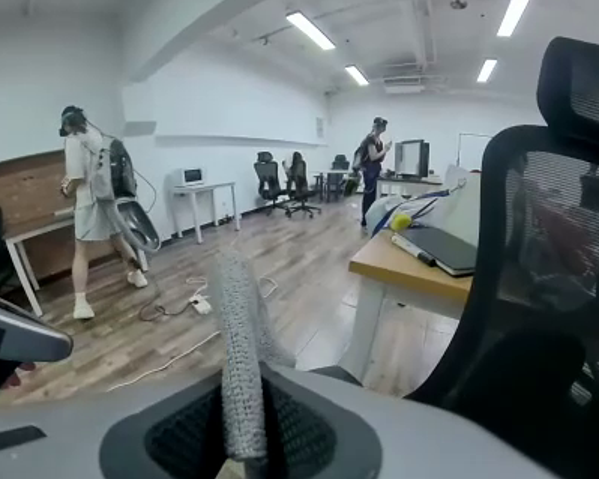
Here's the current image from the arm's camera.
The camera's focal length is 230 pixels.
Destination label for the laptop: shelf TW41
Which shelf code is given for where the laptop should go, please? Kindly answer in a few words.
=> Shelf TW41
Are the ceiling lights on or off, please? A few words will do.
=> They are on.
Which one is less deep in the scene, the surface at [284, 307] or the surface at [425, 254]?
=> the surface at [425, 254]
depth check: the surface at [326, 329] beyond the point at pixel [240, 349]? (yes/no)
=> yes
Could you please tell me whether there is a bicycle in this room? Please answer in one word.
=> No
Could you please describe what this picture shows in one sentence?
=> A wide view of a white-walled room with a wood-look floor, where two people wearing headsets and backpacks stand near tables, with office chairs around the room and part of a gripper in the foreground.
